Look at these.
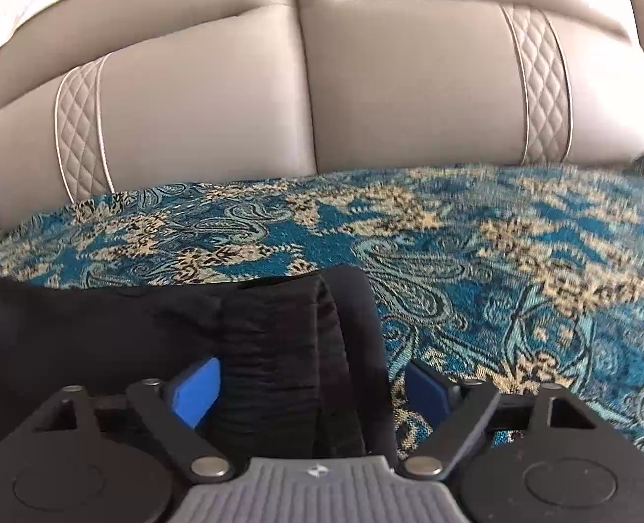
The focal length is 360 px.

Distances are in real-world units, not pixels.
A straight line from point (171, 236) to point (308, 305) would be 21 cm long.
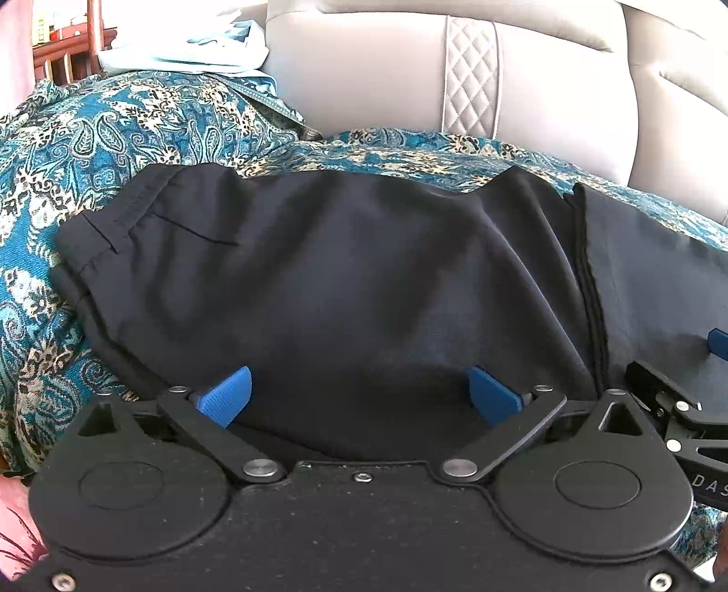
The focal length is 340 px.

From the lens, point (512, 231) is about 21 cm away.
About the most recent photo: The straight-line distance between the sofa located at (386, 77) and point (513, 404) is 51 cm.
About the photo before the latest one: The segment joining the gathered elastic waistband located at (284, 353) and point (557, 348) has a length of 14 cm.
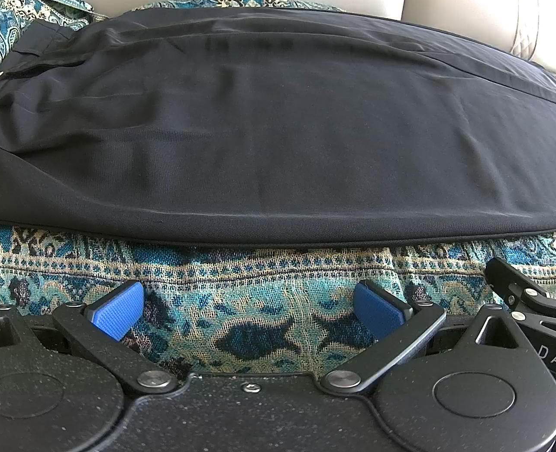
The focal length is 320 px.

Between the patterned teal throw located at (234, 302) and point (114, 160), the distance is 11 cm.
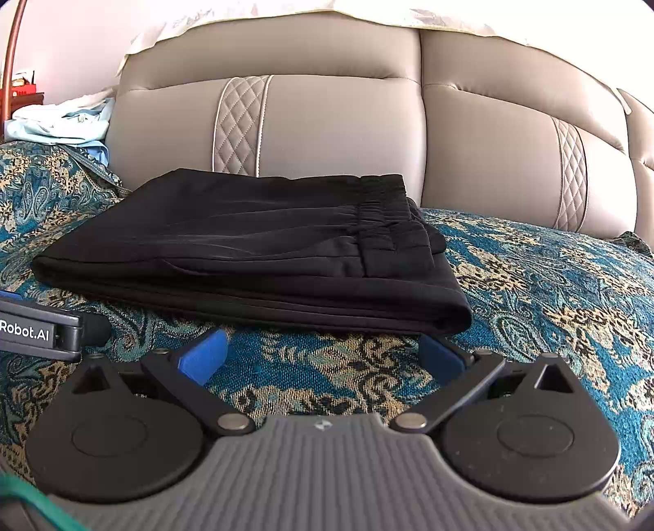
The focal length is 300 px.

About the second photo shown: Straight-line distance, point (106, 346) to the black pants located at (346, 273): 15 cm.
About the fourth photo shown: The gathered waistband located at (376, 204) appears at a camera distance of 26 cm.
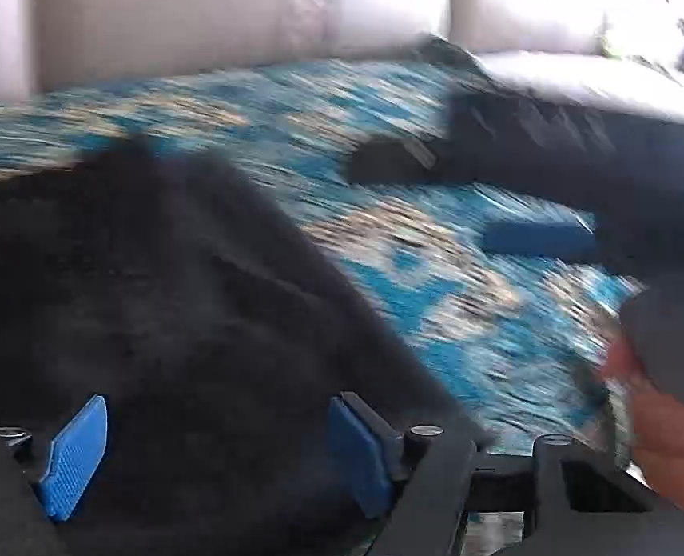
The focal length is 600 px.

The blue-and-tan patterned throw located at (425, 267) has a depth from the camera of 34 cm.
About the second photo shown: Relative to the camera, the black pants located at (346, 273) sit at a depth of 19 cm.
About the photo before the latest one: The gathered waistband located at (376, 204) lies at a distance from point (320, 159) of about 27 cm.
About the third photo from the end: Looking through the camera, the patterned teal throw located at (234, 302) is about 15 cm away.
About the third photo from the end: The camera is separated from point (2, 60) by 26 cm.
